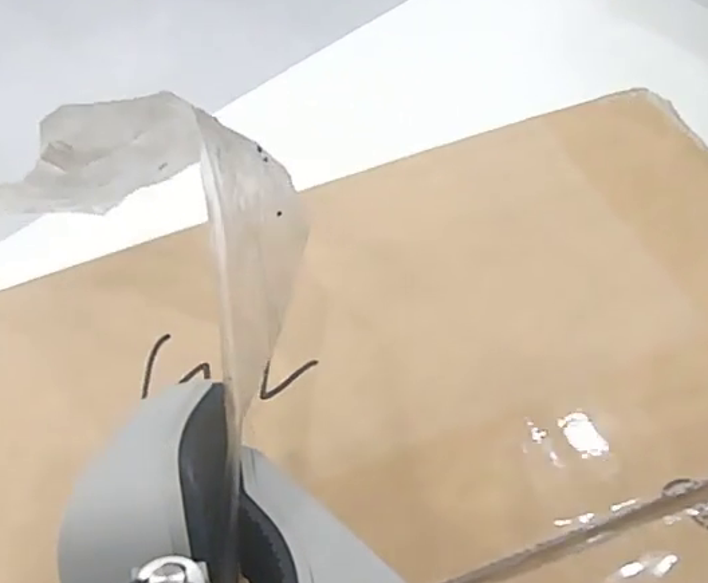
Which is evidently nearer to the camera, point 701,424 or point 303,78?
point 701,424

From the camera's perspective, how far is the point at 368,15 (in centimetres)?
171.6

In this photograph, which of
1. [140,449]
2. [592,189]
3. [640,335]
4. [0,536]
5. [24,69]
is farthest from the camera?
[24,69]

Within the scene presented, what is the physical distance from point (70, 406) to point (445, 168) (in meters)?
0.13

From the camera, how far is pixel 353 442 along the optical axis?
14.5 cm

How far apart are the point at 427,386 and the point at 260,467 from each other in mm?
50

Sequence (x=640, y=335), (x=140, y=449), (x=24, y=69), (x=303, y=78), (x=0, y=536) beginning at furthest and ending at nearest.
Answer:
1. (x=24, y=69)
2. (x=303, y=78)
3. (x=640, y=335)
4. (x=0, y=536)
5. (x=140, y=449)

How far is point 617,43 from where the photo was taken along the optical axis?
0.53 metres

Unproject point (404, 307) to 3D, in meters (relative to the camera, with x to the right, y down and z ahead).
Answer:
(0.013, 0.004, 0.171)

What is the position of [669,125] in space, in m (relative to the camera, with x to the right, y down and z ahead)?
(0.094, -0.048, 0.218)

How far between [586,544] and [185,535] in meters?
0.09

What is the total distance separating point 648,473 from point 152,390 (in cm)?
11.8

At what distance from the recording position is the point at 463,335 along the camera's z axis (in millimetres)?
165

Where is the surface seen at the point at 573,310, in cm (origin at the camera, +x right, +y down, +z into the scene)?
(5.4, 0.5, 16.9)

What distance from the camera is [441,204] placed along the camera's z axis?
0.20 metres

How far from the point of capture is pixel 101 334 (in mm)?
165

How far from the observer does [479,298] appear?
6.77 inches

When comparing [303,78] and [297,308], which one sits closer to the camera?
[297,308]

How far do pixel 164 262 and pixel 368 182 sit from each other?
6.5 cm

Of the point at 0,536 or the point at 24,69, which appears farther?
the point at 24,69

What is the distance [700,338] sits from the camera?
0.16 metres

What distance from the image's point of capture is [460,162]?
207mm

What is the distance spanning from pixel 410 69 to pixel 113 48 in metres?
1.41
